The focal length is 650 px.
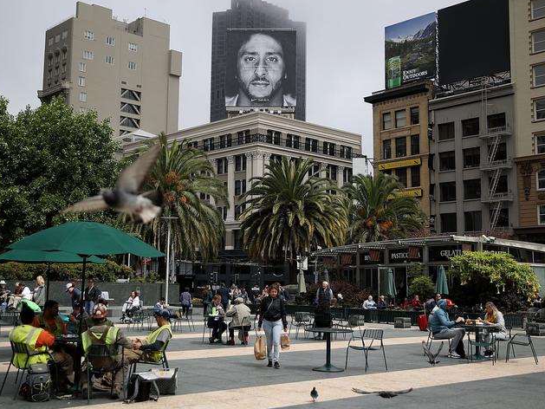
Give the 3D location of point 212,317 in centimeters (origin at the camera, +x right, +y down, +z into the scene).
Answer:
(-189, 358, 2044)

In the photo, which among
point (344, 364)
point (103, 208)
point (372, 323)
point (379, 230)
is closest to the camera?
point (103, 208)

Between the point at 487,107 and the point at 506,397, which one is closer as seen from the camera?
the point at 506,397

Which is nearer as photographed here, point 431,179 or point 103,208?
point 103,208

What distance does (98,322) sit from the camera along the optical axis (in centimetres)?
1073

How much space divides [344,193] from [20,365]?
158 ft

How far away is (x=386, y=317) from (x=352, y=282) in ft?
35.0

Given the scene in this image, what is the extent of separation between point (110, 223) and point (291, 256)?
44.1ft

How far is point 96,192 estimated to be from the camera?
149 ft

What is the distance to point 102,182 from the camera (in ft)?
149

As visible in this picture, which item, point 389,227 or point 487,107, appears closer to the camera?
point 389,227

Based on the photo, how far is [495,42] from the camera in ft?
212

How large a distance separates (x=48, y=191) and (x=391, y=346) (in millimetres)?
29503

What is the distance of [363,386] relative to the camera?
12011 millimetres

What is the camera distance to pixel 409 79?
234 feet

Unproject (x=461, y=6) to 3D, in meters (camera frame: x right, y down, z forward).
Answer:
(19.90, -20.86, 68.06)

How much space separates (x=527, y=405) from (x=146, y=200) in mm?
8629

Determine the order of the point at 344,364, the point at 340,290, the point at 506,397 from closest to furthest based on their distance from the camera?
the point at 506,397, the point at 344,364, the point at 340,290

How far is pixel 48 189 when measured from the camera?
1688 inches

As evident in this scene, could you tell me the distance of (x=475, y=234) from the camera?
192 feet

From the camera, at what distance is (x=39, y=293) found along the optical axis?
23137 millimetres

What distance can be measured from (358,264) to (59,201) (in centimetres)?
2006

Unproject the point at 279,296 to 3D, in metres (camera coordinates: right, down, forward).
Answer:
(0.16, 2.15, 15.04)
